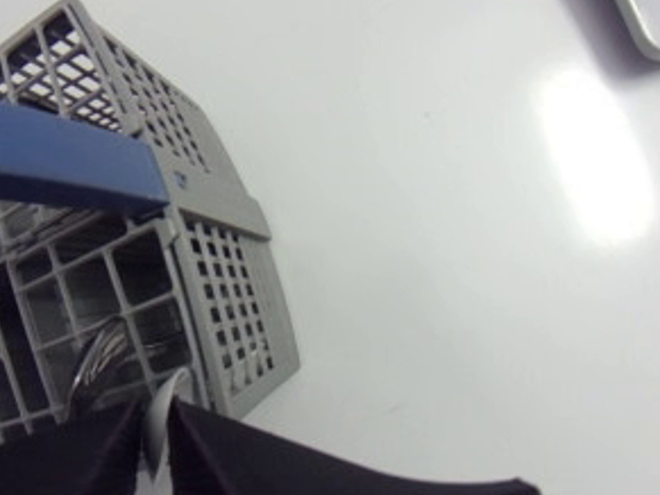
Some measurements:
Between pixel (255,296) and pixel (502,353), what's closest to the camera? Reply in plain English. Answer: Pixel (255,296), by the look of it.
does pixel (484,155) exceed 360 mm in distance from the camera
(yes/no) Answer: No
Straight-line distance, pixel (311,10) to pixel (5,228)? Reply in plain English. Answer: That's roughly 191 mm.
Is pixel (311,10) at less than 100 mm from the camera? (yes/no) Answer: No
